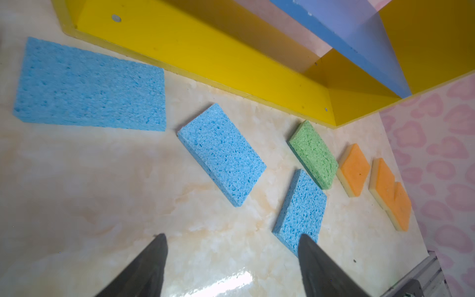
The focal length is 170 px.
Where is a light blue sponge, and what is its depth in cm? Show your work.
Location: (300, 215)
Edges: (289, 249), (315, 183)
Apparent span = sqrt((315 - 289)^2 + (249 - 183)^2) = 71 px
Actual span: about 11.9 cm
Depth = focal length * actual span / apparent span = 170 * 11.9 / 71 = 28.5 cm
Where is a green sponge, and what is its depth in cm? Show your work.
Location: (309, 147)
Edges: (296, 130), (332, 180)
Apparent span = sqrt((332 - 296)^2 + (180 - 130)^2) = 62 px
Actual span: about 11.7 cm
Depth = focal length * actual span / apparent span = 170 * 11.7 / 62 = 32.1 cm
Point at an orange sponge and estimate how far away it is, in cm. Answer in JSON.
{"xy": [353, 165], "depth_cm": 37.8}
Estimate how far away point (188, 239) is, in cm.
18.8
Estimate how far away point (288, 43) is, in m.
0.399
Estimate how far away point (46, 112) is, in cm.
14.6
